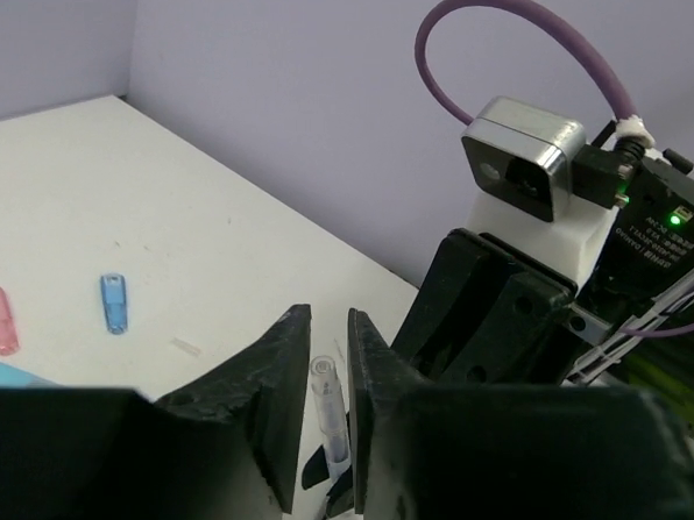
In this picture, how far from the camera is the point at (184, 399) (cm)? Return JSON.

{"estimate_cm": 7}

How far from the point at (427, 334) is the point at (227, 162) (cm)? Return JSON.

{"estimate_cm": 77}

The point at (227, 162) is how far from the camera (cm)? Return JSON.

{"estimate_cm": 88}

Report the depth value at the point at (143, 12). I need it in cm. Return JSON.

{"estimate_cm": 80}

